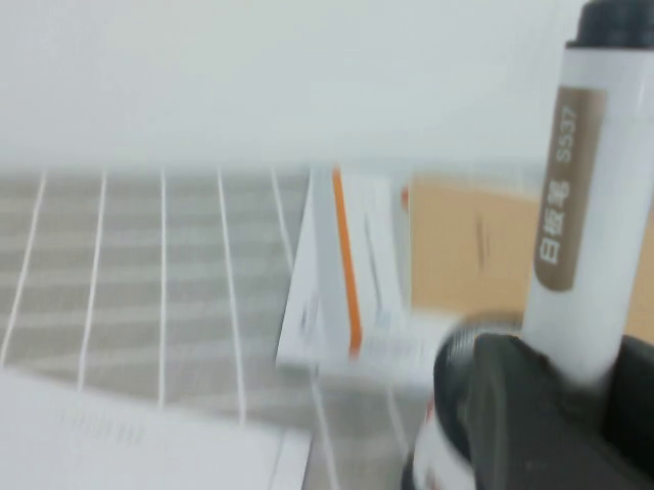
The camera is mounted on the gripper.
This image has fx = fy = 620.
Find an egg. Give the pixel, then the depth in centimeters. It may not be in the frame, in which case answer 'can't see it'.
can't see it
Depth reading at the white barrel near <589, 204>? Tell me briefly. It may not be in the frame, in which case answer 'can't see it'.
About 9.9 centimeters.
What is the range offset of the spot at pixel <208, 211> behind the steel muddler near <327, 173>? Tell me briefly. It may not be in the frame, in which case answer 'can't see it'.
can't see it
